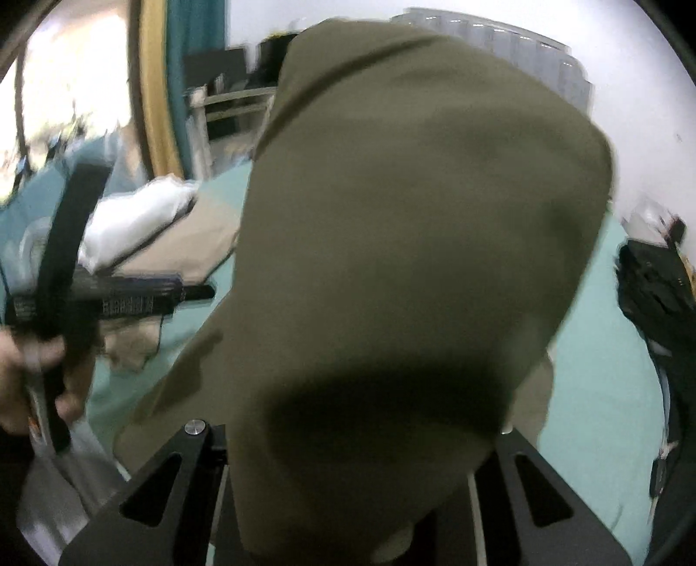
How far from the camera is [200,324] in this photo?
29.2 centimetres

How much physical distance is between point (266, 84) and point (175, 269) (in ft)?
5.587

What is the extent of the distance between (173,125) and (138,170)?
0.533 metres

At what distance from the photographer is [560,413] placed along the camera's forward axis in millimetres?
207

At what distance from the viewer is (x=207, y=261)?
1.176 ft

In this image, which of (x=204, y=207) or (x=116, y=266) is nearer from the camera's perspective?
(x=116, y=266)

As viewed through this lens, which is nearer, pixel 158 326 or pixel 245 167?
pixel 158 326

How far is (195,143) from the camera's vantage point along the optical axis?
1.203m

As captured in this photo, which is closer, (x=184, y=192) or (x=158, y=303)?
(x=158, y=303)

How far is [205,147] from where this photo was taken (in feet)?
4.050

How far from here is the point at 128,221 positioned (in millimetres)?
284

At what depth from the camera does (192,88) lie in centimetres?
108.9

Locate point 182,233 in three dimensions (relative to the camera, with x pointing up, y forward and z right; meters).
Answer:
(0.084, 0.347, -0.249)

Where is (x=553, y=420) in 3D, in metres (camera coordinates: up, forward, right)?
(-0.145, 0.203, 0.229)

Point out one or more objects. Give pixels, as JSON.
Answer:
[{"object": "black bag", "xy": [652, 287]}, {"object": "olive garment", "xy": [413, 239]}]

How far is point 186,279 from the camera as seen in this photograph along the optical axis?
330 mm

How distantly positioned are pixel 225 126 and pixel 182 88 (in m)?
0.525

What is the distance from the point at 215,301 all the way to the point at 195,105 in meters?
1.434
